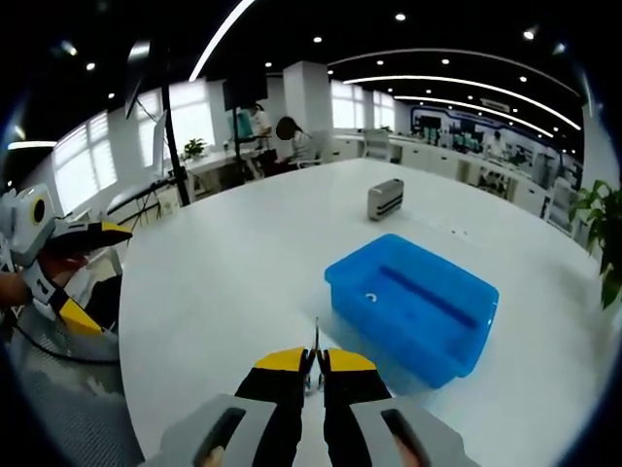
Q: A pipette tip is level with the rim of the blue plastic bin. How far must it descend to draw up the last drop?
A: approximately 48 millimetres
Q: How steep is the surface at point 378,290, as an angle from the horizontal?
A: approximately 3°
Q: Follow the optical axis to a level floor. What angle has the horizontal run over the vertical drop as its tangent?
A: approximately 61°
